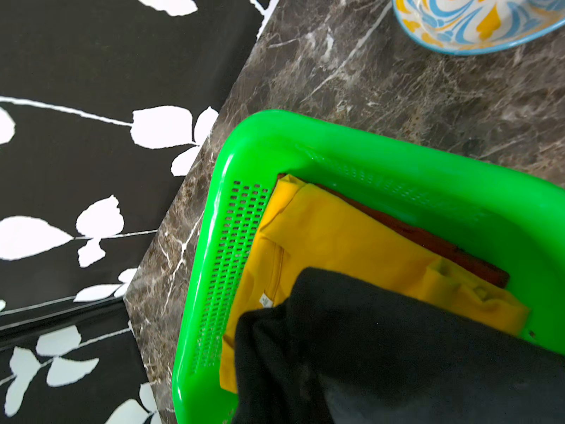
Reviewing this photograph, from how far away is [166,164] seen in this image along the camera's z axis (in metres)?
0.410

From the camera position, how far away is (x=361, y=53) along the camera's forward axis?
23.7 centimetres

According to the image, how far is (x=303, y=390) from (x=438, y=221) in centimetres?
18.9

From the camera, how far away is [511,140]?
176mm

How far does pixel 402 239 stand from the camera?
180 mm

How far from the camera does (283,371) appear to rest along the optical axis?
0.247ft

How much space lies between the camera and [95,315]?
58.6 cm

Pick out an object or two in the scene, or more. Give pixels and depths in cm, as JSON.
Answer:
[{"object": "dark red folded t-shirt", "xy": [438, 244], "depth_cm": 19.0}, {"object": "blue-and-yellow patterned ceramic bowl", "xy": [486, 25], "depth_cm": 17.5}]

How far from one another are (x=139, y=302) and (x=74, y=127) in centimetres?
45.9

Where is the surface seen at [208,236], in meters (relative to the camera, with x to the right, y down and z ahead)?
(-0.075, 0.024, 0.239)

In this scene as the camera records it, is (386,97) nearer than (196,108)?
Yes

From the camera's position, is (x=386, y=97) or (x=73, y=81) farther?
(x=73, y=81)

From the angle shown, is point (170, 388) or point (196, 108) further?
point (170, 388)

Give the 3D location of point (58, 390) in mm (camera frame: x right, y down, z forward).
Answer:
(-473, 351, 484)

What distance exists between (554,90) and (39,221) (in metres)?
0.595

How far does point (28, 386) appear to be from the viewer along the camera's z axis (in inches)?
18.34

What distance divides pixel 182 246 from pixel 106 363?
36.2cm

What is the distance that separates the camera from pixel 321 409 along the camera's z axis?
0.201ft
